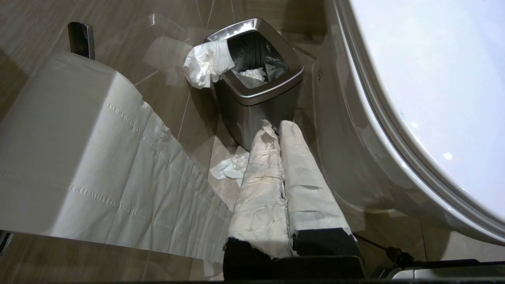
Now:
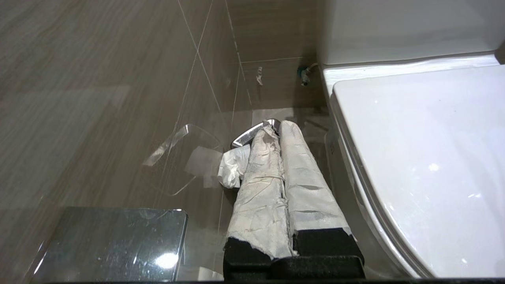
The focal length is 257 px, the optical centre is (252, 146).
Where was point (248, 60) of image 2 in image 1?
out of view
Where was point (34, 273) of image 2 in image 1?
out of view
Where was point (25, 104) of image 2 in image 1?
out of view
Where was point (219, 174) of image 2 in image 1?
[185, 65]
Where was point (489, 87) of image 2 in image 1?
out of view
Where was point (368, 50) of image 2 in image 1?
out of view
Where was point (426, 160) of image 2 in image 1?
[444, 48]
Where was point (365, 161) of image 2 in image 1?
[370, 44]
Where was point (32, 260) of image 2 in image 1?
out of view
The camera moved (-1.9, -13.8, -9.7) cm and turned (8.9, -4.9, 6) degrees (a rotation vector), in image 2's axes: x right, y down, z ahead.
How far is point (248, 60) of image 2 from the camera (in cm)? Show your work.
Match in image 1: out of view, so can't triangulate
Depth by eye: about 97.9 cm
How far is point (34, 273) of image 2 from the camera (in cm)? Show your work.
Match in image 1: out of view, so can't triangulate
Depth by eye: about 18.3 cm
